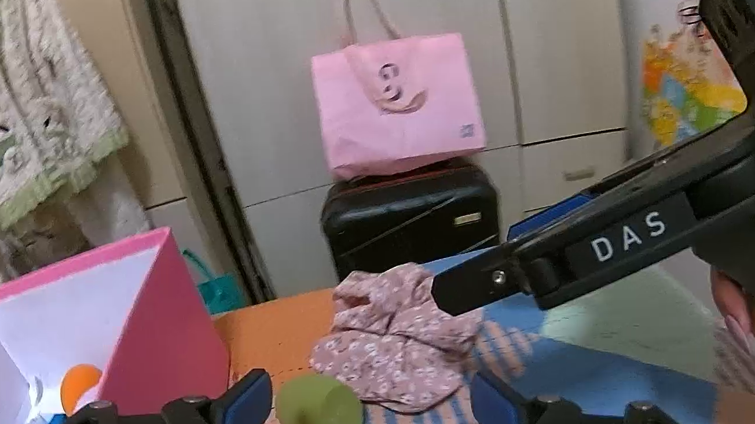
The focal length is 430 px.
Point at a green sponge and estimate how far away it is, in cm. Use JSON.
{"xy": [319, 410], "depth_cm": 21.3}
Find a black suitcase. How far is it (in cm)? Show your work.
Pixel: (431, 212)
Edge pixels: (324, 234), (497, 199)
Span in pixels = √((497 − 324)² + (234 − 199)²) = 177 px
Actual span ≈ 34.8 cm
Distance from the camera = focal length × actual span ÷ span in pixels = 430 × 34.8 ÷ 177 = 84.5 cm
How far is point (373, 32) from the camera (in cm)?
82.5
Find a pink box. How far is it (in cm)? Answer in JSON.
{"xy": [13, 324], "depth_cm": 25.9}
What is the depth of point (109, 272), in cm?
25.4
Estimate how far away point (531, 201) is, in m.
1.083
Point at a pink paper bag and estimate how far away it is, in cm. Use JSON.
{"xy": [396, 103], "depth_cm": 80.4}
